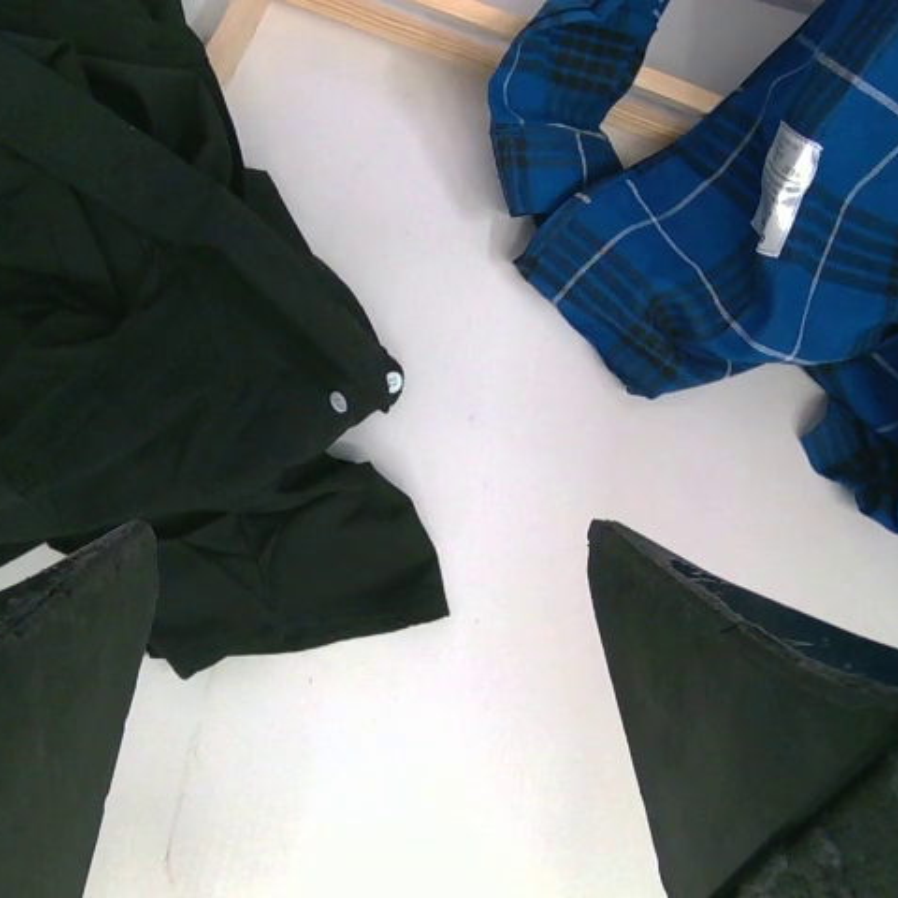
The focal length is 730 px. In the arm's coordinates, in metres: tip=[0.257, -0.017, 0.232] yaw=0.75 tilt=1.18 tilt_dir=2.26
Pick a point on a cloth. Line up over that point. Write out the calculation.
Cloth: pixel (797, 232)
Going straight down, the gripper lands at: (313, 621)
Offset right in the picture ≈ 0.241 m
Offset up in the picture ≈ 0.188 m
Picture right, in the arm's axes = (cos(yaw), sin(yaw)) = (cos(0.75), sin(0.75)) = (0.732, 0.682)
Picture up, in the arm's axes = (-sin(yaw), cos(yaw)) = (-0.682, 0.732)
Move = offset right × picture right + offset up × picture up = 0.241 × (0.732, 0.682) + 0.188 × (-0.682, 0.732) = (0.048, 0.302) m
Goal = tip + move = (0.257, -0.017) + (0.048, 0.302) = (0.305, 0.285) m
Length of the move = √(0.048² + 0.302²) = 0.306 m
Lined up to begin with (within 0.02 m)? 0.306 ≥ 0.02, so no
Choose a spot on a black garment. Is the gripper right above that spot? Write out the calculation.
Black garment: pixel (62, 326)
Going straight down, the gripper lands at: (313, 621)
Offset right in the picture ≈ -0.108 m
Offset up in the picture ≈ 0.112 m
Picture right, in the arm's axes = (cos(yaw), sin(yaw)) = (cos(0.75), sin(0.75)) = (0.732, 0.682)
Picture up, in the arm's axes = (-sin(yaw), cos(yaw)) = (-0.682, 0.732)
Move = offset right × picture right + offset up × picture up = -0.108 × (0.732, 0.682) + 0.112 × (-0.682, 0.732) = (-0.155, 0.008) m
Goal = tip + move = (0.257, -0.017) + (-0.155, 0.008) = (0.102, -0.009) m
Length of the move = √((-0.155)² + 0.008²) = 0.155 m
Lined up (within 0.02 m)? 0.155 ≥ 0.02, so no
